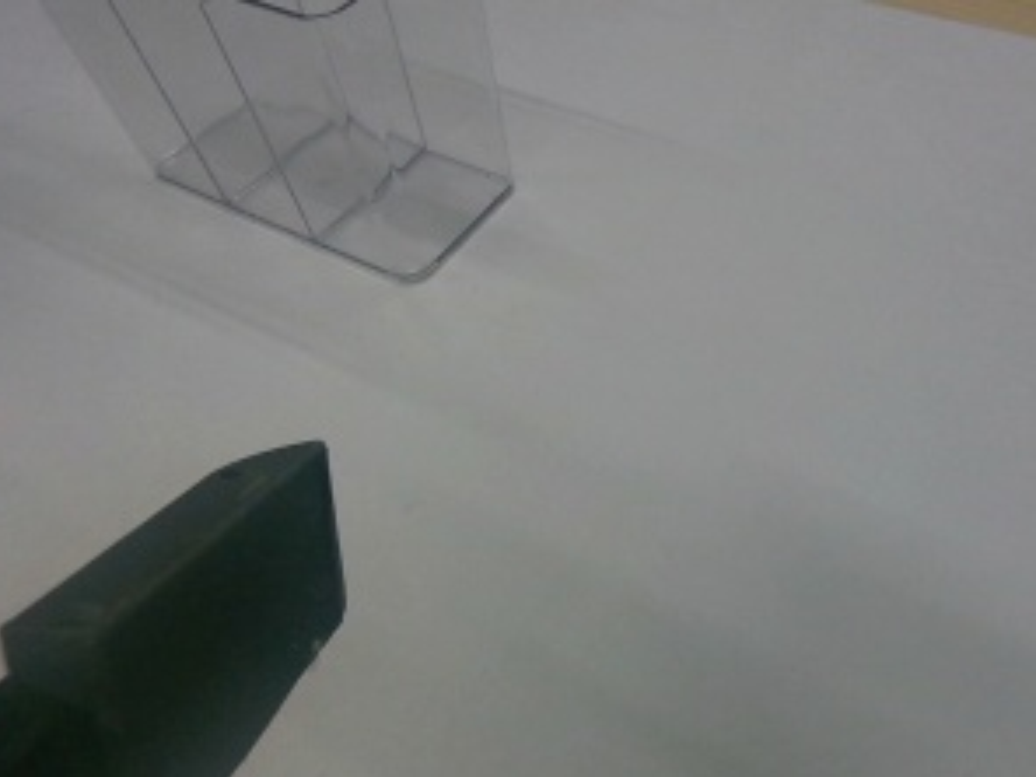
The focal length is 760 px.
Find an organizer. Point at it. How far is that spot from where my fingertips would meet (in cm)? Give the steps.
Where the fingertips would meet: pixel (695, 477), depth ≈ 11.2 cm
Organizer: pixel (306, 106), depth ≈ 19.6 cm
Ahead = object depth - fingertip depth = 19.6 - 11.2 = 8.4 cm
Right of the fingertips ≈ -9.4 cm
Down from the fingertips ≈ -9.0 cm
Straight-line distance = √(ahead² + right² + down²) = √(8.4² + (-9.4)² + (-9.0)²) = 15.5 cm
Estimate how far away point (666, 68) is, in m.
0.312
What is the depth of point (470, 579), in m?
0.183
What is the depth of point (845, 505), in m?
0.193
